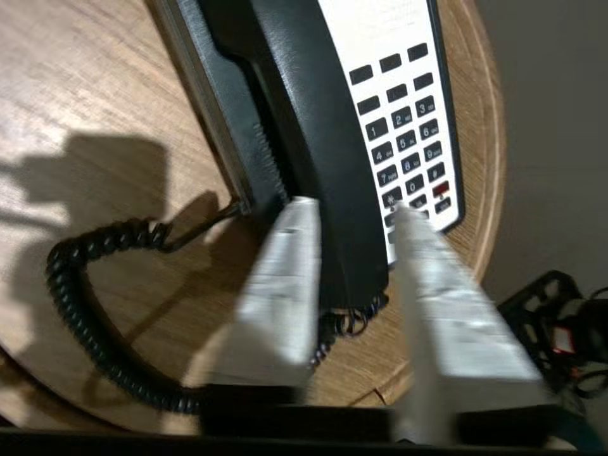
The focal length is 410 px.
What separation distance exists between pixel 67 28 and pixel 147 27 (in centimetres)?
3.8

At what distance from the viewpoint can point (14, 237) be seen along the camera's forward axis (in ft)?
0.70

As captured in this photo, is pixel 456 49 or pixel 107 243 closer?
pixel 107 243

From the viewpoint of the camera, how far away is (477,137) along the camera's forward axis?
0.32 metres

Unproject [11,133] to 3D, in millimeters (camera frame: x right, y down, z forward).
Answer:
(-143, -46, 207)

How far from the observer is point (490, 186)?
1.095 feet

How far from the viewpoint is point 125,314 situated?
9.48 inches

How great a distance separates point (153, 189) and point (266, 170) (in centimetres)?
7.5

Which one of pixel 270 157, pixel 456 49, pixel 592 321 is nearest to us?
pixel 270 157

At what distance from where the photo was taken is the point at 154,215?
0.796ft

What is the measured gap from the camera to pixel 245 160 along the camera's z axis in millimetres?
205

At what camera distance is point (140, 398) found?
0.789 ft

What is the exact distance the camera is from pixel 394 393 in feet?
1.01

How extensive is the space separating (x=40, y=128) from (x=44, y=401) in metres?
0.15

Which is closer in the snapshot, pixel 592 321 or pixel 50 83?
pixel 50 83

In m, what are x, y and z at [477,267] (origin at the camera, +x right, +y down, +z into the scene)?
(0.142, 0.032, 0.334)

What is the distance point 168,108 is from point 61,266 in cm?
10.2

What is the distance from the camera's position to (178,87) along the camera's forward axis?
0.772 ft

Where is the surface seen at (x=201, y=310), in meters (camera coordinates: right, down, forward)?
(-0.064, 0.052, 0.261)

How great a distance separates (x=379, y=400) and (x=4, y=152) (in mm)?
281

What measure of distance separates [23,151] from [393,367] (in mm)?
272

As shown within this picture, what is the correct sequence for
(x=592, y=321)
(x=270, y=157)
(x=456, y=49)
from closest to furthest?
(x=270, y=157) < (x=456, y=49) < (x=592, y=321)
